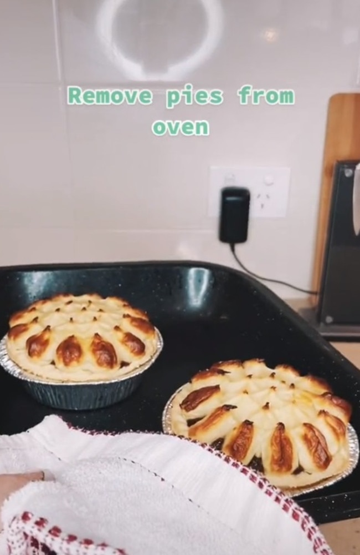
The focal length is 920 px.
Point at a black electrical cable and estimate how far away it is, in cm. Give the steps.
Pixel: (267, 278)
Edges: (231, 251), (317, 294)
Size in pixels = √((317 - 231)² + (294 - 251)²) = 96 px
Real size ≈ 14.1 cm
Depth = focal length · real size / size in pixels = 920 · 14.1 / 96 = 135.1 cm
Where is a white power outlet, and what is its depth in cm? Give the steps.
Pixel: (258, 188)
Edges: (210, 185), (288, 192)
Size in pixels = √((288 - 210)² + (192 - 185)²) = 78 px
Real size ≈ 11.3 cm
Depth = focal length · real size / size in pixels = 920 · 11.3 / 78 = 133.3 cm
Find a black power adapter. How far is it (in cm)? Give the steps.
Pixel: (234, 215)
Edges: (232, 244), (236, 187)
Size in pixels = √((236 - 232)² + (244 - 187)²) = 57 px
Real size ≈ 8.2 cm
Depth = focal length · real size / size in pixels = 920 · 8.2 / 57 = 132.4 cm
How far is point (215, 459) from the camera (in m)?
0.849
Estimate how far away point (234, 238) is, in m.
1.325
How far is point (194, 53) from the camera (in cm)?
123.3
